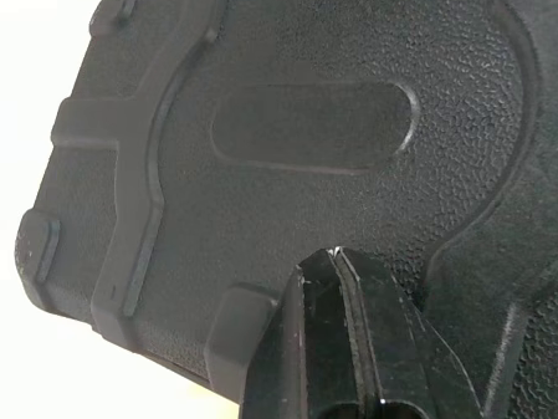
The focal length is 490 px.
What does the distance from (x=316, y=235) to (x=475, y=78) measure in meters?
0.05

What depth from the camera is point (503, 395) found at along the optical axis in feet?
0.27

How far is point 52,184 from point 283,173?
12.0 centimetres

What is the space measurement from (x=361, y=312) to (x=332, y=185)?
1.95 inches

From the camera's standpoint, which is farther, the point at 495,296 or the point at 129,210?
the point at 129,210

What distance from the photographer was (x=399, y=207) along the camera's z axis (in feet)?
0.34

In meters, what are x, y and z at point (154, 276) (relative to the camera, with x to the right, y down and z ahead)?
(-0.038, 0.021, 0.151)

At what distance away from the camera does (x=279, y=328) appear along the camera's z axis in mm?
72

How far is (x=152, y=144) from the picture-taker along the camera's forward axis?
167 millimetres

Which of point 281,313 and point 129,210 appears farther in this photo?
point 129,210

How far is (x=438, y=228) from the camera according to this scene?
95 mm

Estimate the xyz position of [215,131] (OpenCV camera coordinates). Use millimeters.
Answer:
(-19, -23, 150)

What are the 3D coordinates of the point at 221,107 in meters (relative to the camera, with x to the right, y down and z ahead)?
(-0.017, -0.031, 0.151)

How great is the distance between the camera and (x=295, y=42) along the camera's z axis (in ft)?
0.45

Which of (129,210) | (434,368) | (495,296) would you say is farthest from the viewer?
(129,210)

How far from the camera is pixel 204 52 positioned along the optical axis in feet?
0.54

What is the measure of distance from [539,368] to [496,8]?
0.238 ft

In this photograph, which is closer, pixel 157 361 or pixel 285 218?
pixel 285 218

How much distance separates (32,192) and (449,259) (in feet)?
0.69

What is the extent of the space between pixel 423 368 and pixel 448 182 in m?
0.05

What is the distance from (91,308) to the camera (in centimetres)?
16.4

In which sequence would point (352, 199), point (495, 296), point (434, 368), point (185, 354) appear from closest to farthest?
point (434, 368) < point (495, 296) < point (352, 199) < point (185, 354)

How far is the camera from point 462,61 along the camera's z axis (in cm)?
10.3
